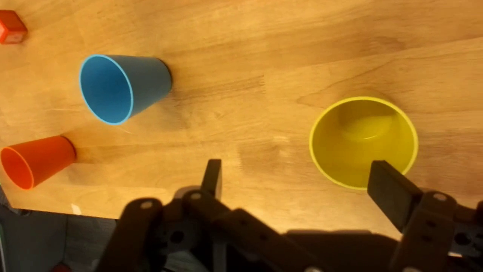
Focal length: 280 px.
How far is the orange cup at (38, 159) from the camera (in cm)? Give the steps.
True span ≈ 6.9 cm
Edge pixels: (34, 140), (43, 180)
Span in pixels = √((43 - 34)² + (180 - 140)²) = 41 px
Distance from the camera = focal length · true span / span in pixels = 280 · 6.9 / 41 = 47.1 cm
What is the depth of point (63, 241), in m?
2.093
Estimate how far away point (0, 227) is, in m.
1.454
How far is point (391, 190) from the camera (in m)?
0.138
